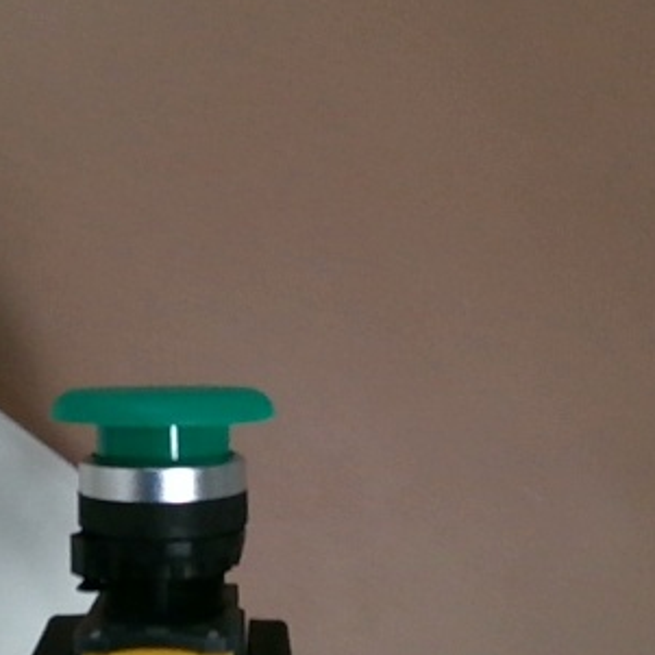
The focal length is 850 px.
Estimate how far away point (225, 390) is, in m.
0.141
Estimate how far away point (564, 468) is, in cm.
40.0
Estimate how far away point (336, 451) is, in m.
0.390
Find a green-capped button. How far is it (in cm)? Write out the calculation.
Location: (146, 425)
Edge pixels: (163, 388), (163, 464)
Apparent size = 464 - 388 = 76 px
Real size ≈ 1.2 cm
Depth = focal length · real size / apparent size = 850 · 1.2 / 76 = 13.4 cm
